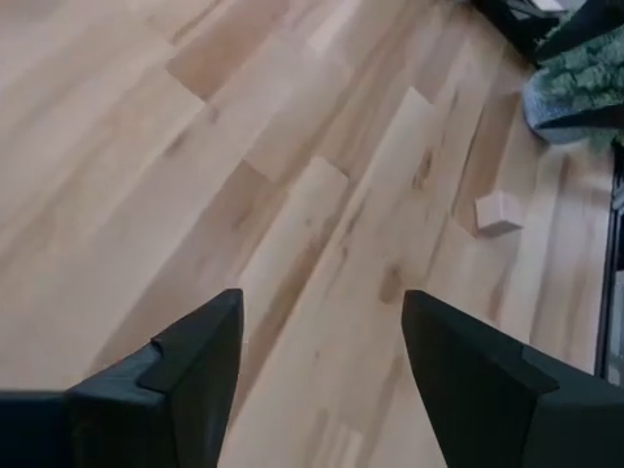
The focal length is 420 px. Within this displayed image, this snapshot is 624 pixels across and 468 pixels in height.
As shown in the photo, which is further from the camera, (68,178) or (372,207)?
(372,207)

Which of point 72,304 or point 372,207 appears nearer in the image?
point 72,304

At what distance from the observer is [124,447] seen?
4.4 centimetres

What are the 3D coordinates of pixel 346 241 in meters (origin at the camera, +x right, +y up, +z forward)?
(0.026, -0.006, 0.327)

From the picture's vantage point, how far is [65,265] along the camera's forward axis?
22.6cm

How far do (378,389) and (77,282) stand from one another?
8.31 inches

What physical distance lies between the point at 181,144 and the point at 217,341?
0.231 m

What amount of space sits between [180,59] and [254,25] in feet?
0.262

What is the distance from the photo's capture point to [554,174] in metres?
0.505

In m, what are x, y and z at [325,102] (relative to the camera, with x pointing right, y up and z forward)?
(0.011, 0.112, 0.360)

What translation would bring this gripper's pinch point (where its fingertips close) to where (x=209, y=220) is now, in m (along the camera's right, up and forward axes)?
(-0.073, 0.029, 0.167)

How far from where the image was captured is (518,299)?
405 mm

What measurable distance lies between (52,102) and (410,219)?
0.278 meters

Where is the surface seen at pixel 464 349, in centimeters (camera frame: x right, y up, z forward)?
(2.8, -2.1, 7.7)

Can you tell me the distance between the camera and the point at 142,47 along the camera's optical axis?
0.948ft

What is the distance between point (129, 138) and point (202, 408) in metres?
0.237

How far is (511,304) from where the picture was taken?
0.399 meters

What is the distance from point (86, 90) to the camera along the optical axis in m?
0.261

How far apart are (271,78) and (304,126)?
0.047 m

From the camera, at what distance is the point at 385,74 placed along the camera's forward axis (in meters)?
0.410

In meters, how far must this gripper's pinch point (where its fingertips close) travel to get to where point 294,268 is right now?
0.189

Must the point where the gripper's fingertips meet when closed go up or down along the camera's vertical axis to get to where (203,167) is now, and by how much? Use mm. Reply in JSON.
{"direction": "up", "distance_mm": 66}

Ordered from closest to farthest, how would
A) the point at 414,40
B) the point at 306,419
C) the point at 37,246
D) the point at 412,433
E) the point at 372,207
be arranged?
the point at 37,246
the point at 306,419
the point at 412,433
the point at 372,207
the point at 414,40

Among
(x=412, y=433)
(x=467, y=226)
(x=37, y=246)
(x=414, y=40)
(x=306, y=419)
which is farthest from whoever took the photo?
(x=414, y=40)

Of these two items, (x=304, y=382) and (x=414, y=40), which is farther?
(x=414, y=40)

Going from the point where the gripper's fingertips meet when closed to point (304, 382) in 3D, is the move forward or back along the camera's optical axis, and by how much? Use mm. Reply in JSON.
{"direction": "forward", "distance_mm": 167}

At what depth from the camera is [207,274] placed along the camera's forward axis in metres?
0.265
